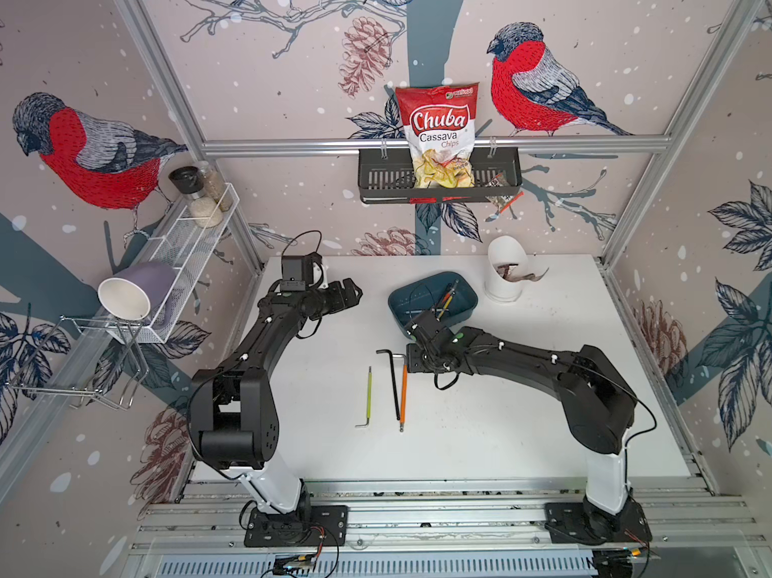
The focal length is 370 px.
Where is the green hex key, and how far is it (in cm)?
(370, 377), 96.4 cm
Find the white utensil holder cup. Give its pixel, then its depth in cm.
(507, 256), 107.6 cm
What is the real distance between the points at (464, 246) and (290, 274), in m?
0.68
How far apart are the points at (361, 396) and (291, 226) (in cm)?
60.1
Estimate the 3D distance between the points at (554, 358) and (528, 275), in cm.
51.5
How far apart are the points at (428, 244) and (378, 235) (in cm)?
17.2
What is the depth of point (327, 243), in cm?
123.9
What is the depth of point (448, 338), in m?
0.72
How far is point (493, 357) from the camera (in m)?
0.61
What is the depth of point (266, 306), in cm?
64.2
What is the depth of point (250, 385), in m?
0.47
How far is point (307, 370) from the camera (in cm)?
98.6
